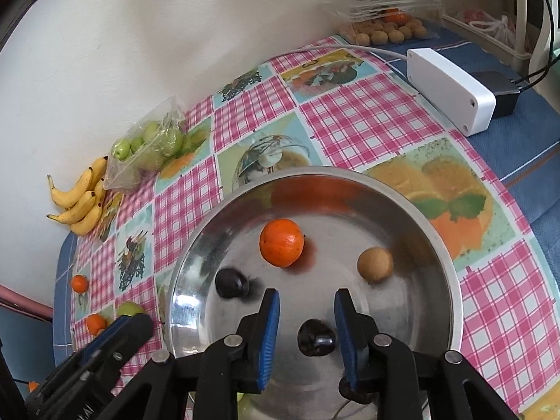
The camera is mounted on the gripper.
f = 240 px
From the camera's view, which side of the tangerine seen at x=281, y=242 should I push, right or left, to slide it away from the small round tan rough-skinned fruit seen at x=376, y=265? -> right
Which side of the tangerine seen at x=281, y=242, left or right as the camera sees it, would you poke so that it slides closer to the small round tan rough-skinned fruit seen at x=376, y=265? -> left
